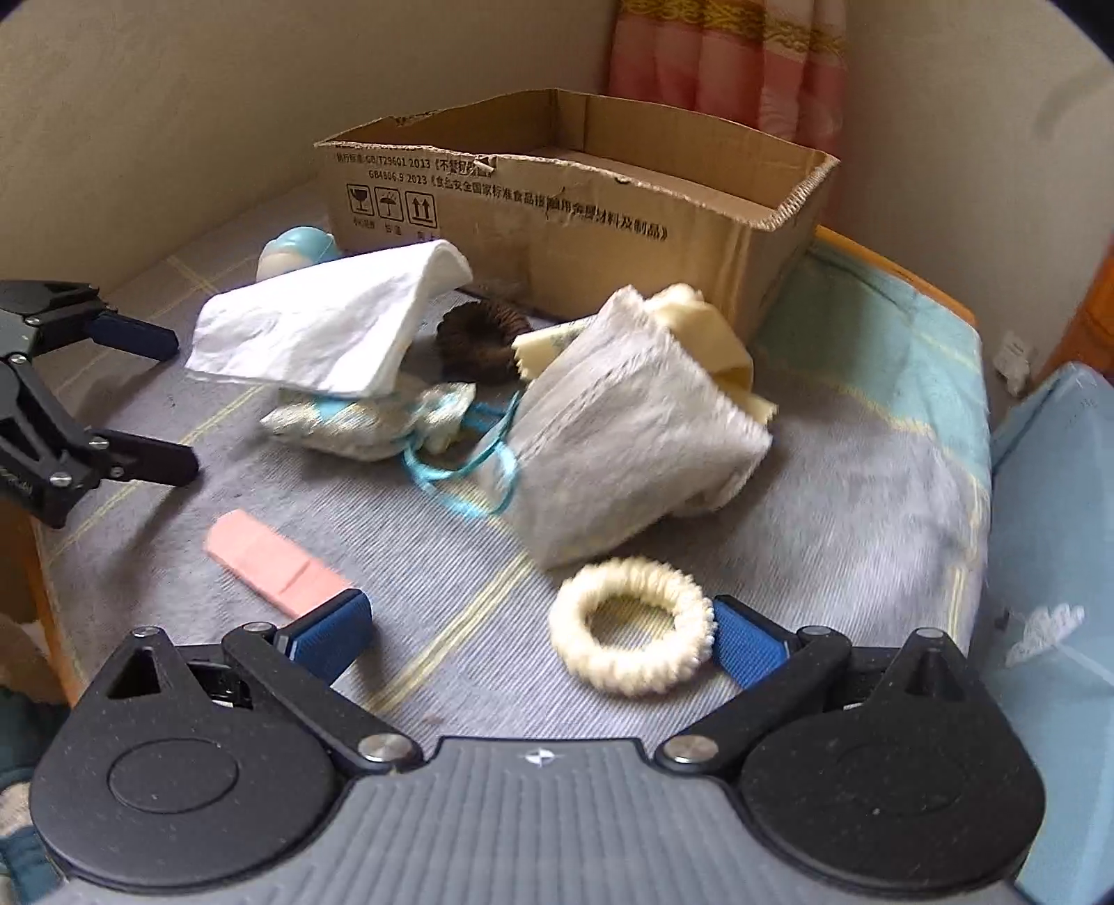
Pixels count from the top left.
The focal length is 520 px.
What's the as-the-crow-flies distance from the grey sachet bag at (624, 435) to the patterned cloth at (764, 64)?
=> 734 mm
How wide do my fingers need to spread to hold the grey sachet bag at (624, 435)?
=> 75 mm
Of the two, the grey sachet bag at (624, 435) and the patterned cloth at (764, 64), which is closest to the camera?
=> the grey sachet bag
